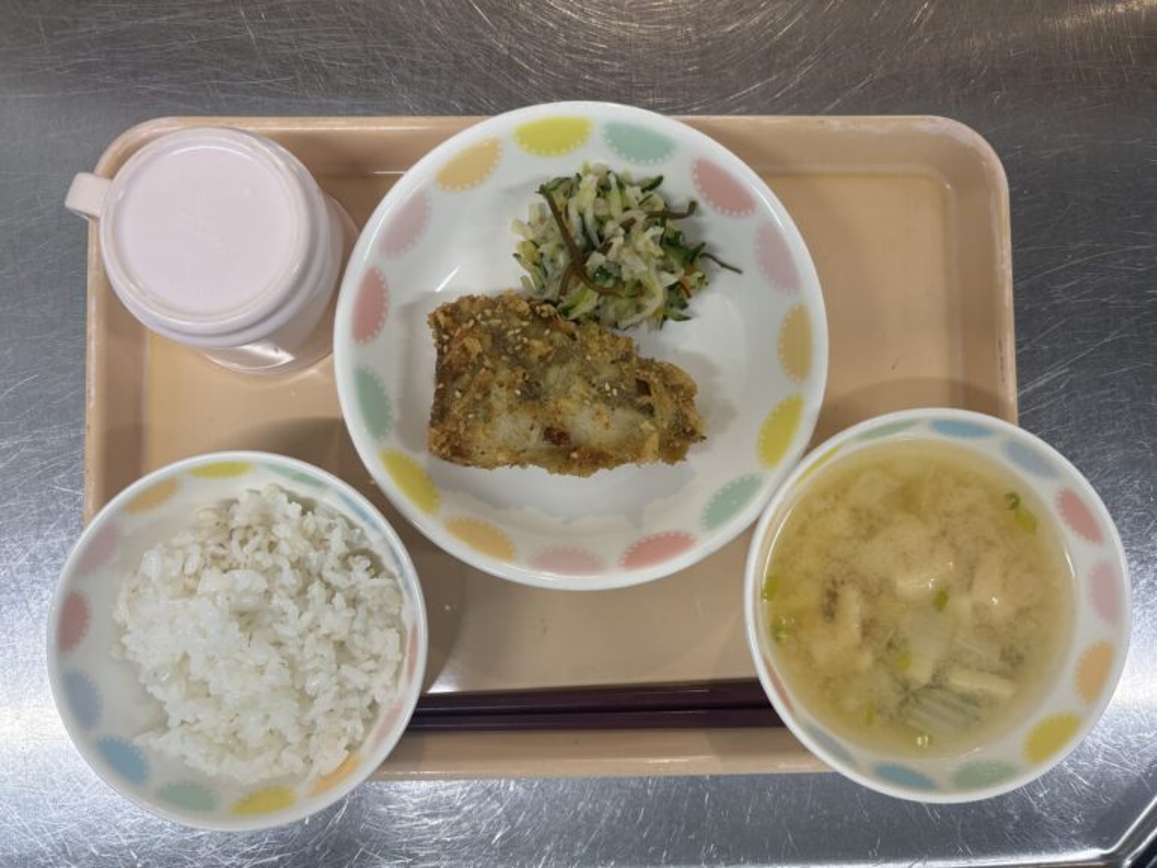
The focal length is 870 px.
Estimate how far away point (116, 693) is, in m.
0.29
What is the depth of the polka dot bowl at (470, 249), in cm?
33.9
